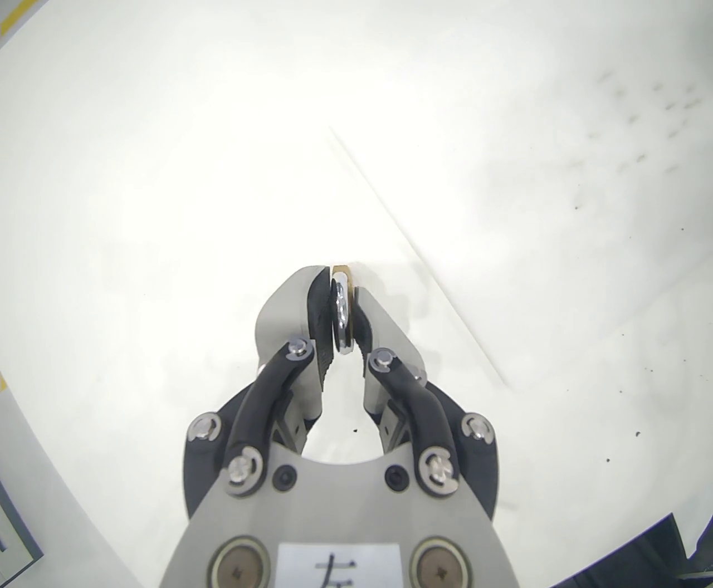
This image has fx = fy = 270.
Does pixel (x=396, y=330) appear closer to the camera than pixel (x=63, y=258) in this picture? (yes/no)
yes
How far from the camera would you say pixel (x=539, y=328) is, in meters?
Depth: 0.160 metres.
For my depth test, please say which of pixel (x=319, y=509) and pixel (x=284, y=216) is the farther object.
Pixel (x=284, y=216) is further away.
Estimate depth: pixel (x=582, y=516). Answer in meters.
Close to 0.170 metres.
